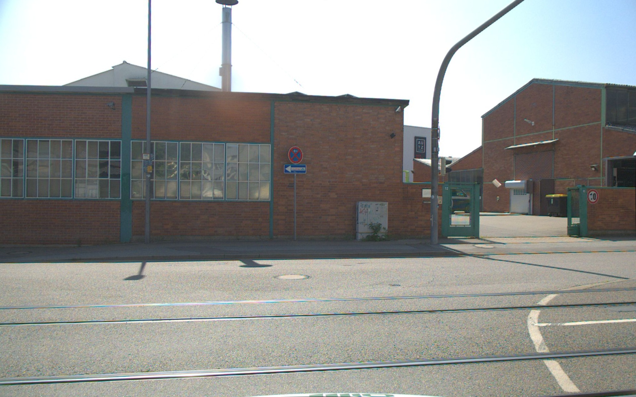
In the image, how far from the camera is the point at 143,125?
736 inches

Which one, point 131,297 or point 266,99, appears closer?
point 131,297

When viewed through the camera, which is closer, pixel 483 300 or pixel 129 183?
pixel 483 300

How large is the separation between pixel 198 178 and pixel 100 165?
6432 millimetres

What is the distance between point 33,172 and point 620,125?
97.8ft

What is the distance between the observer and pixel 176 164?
744 inches

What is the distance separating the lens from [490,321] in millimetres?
6622

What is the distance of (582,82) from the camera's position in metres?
32.2

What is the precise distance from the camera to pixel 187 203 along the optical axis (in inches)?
746

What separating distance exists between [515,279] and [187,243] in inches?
447

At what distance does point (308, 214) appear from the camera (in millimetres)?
19748

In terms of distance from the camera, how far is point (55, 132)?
60.6 ft

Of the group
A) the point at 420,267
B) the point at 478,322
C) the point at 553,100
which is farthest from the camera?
the point at 553,100

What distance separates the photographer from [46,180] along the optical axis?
1860cm

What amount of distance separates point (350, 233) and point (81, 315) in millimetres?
13533

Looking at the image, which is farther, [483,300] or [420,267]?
[420,267]

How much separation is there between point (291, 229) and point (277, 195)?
131 centimetres

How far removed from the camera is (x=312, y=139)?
778 inches

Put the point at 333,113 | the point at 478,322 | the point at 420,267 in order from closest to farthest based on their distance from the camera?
1. the point at 478,322
2. the point at 420,267
3. the point at 333,113

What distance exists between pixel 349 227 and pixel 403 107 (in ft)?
15.9

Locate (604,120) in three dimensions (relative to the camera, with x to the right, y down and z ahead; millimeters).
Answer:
(16073, -4096, 30609)

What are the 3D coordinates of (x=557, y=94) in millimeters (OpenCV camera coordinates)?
(15023, -6163, 34300)

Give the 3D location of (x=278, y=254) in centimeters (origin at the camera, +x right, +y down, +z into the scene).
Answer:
(-133, 168, 1577)
